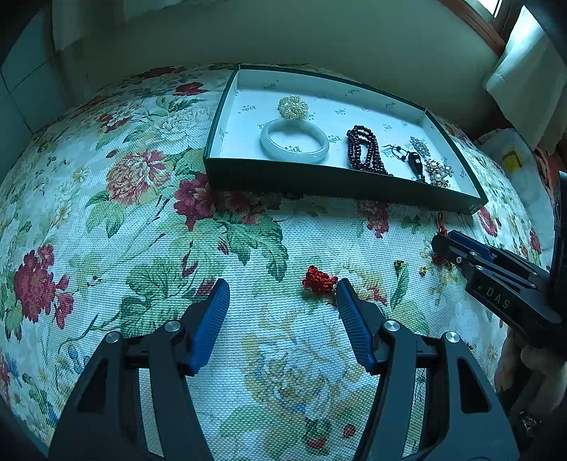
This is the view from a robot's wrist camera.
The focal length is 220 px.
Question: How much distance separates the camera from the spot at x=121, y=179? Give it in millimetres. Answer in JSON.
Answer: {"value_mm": 161}

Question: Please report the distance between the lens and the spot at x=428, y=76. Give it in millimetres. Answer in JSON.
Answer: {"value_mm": 412}

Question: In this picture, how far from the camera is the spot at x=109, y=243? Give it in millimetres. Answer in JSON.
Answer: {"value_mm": 131}

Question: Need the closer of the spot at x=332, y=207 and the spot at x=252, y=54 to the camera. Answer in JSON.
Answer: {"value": "spot at x=332, y=207"}

